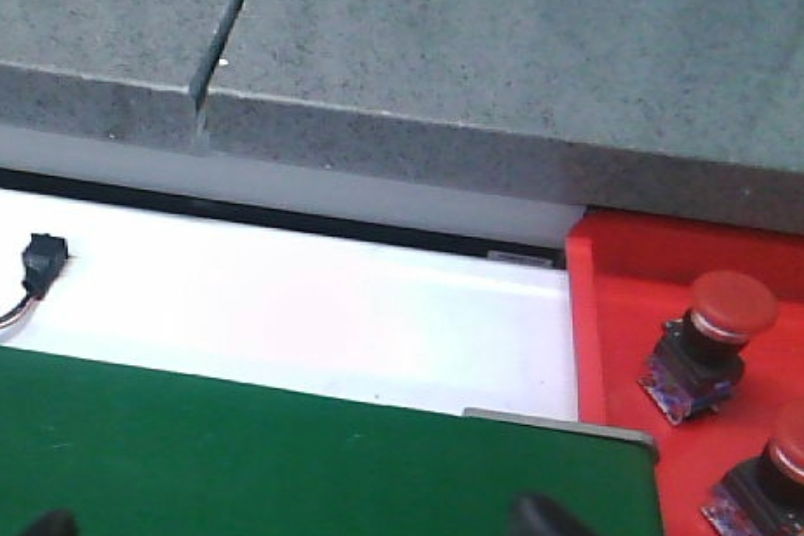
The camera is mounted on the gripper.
How should the red button at pixel (733, 301) be displaced, using the camera's left/right, up/down and forward/back directions, so that it sits where the red tray at pixel (636, 265) is?
Options: 0.1cm to the left, then 2.5cm up, then 10.5cm forward | 0.1cm to the left, then 2.5cm down, then 10.5cm forward

0.1cm to the left, then 2.5cm up, then 10.5cm forward

If the gripper fingers can only open to 1.5cm, is the red button at pixel (733, 301) too wide to fit between them?
Options: Yes | No

Yes

